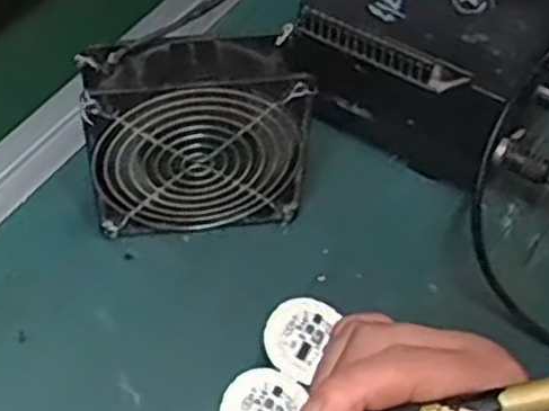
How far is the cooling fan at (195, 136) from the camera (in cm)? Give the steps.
Endpoints: (83, 134), (309, 134)
Actual size ≈ 12.4 cm
Apparent size = 309 - 83 = 226 px
Focal length ≈ 840 px
Depth = focal length * actual size / apparent size = 840 * 12.4 / 226 = 46.1 cm
